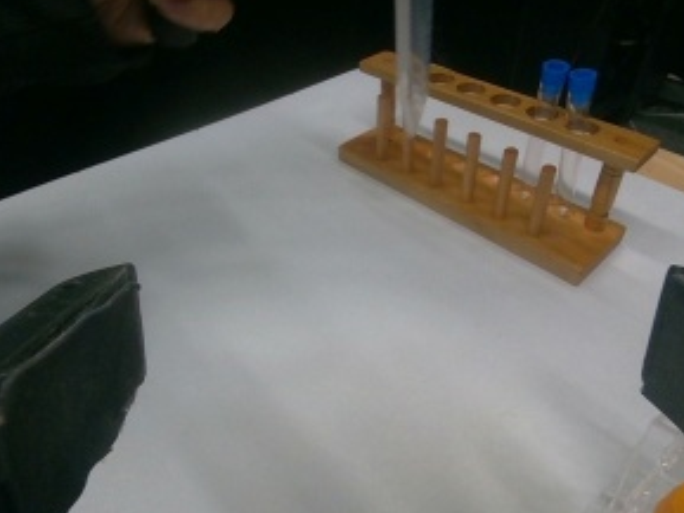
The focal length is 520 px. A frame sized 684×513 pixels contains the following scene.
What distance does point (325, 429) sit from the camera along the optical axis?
0.918 feet

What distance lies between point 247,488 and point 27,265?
25.6 centimetres

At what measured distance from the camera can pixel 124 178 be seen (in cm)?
47.2

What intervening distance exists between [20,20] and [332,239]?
23.9 cm

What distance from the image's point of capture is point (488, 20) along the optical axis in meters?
1.513

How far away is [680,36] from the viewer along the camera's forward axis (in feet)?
5.537

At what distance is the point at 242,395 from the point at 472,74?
1.576 metres

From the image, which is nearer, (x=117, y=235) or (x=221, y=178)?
(x=117, y=235)

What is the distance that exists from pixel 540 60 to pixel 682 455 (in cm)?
147.7

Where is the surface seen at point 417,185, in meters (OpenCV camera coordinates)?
(0.062, -0.058, 0.423)

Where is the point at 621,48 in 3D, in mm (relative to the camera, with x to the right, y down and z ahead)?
(846, -632, 1551)

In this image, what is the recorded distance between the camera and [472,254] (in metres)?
0.382

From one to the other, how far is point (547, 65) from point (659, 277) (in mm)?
166

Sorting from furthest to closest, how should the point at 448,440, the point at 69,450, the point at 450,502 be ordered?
1. the point at 448,440
2. the point at 450,502
3. the point at 69,450

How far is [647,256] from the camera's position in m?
0.373

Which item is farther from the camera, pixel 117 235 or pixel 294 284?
pixel 117 235

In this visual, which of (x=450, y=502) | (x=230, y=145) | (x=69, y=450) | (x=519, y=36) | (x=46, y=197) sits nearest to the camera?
(x=69, y=450)

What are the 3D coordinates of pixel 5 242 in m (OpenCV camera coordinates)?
(-0.270, -0.011, 0.409)

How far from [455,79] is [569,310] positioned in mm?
200

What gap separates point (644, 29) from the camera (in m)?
1.527

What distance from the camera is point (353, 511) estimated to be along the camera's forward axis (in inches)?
9.73

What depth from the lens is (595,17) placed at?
52.82 inches

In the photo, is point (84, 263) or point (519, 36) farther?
point (519, 36)
